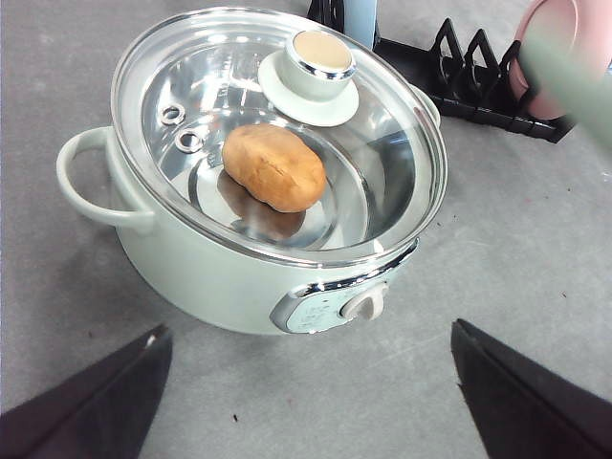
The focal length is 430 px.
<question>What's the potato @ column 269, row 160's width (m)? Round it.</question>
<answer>Close to 0.06 m.</answer>
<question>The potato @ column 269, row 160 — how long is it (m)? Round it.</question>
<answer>It's 0.09 m long.</answer>
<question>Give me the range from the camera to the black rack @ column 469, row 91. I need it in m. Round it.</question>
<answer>Its depth is about 0.63 m.</answer>
